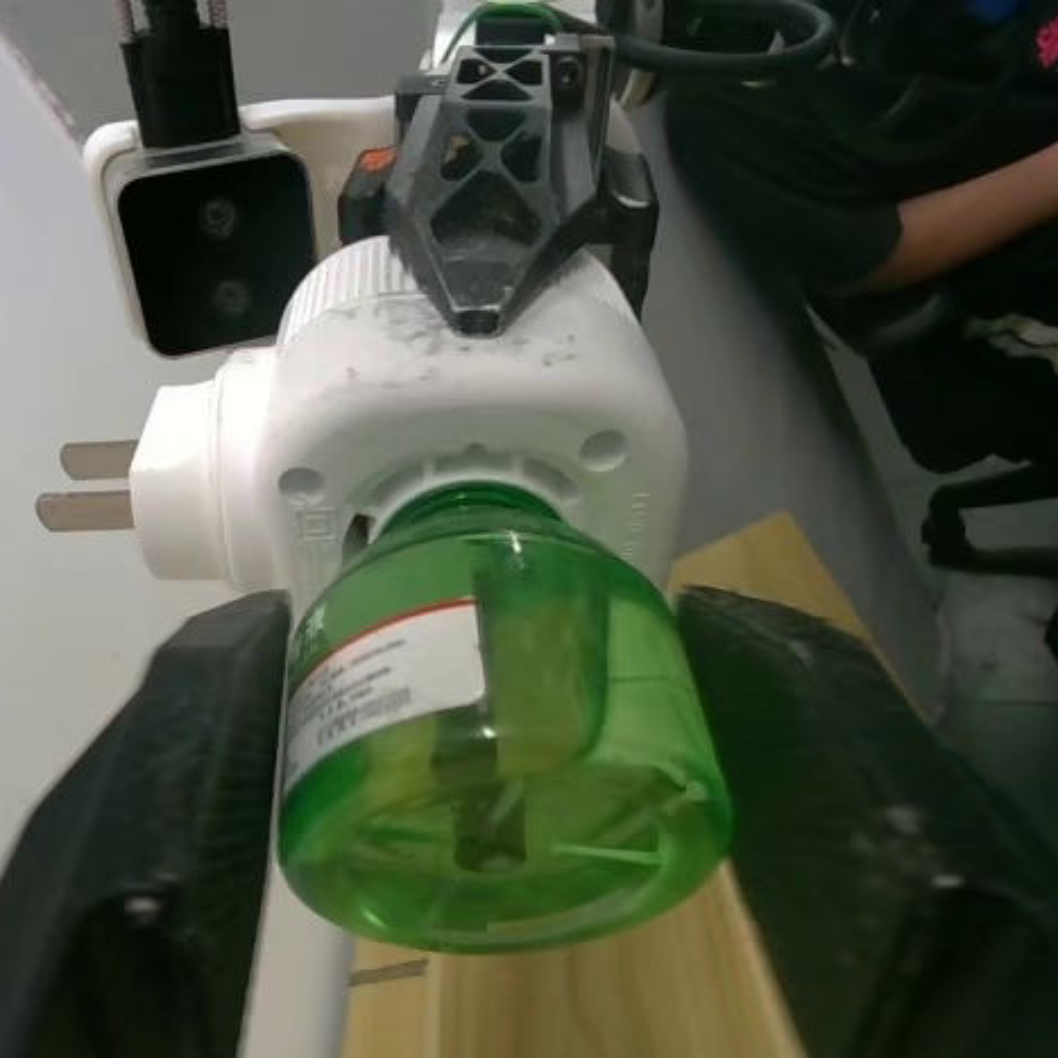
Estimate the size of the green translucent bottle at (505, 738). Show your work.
Real size ≈ 5.0 cm
Endpoints: (505, 488), (505, 950)
Apparent size = 950 − 488 = 462 px
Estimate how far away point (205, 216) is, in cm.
19.3
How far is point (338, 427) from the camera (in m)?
0.104
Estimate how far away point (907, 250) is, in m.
0.830
